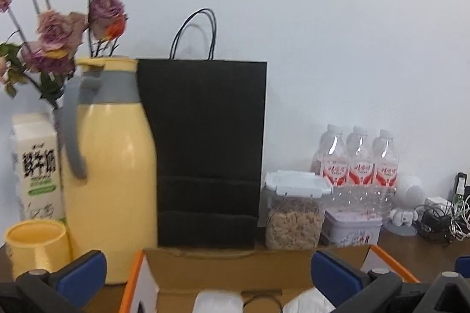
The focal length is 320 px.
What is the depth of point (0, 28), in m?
0.583
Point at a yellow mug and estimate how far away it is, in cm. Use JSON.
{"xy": [38, 247], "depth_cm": 36.1}
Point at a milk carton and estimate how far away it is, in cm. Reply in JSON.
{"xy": [33, 135], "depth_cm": 46.5}
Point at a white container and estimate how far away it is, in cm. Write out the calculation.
Location: (298, 195)
Opposite edges: (268, 209), (325, 209)
Size in the image = 325 - 268 = 57 px
Real size: about 10.0 cm
Distance = focal length * real size / size in the image = 320 * 10.0 / 57 = 56.1 cm
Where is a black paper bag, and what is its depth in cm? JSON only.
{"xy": [205, 108], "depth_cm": 52.4}
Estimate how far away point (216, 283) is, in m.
0.412
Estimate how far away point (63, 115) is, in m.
0.339
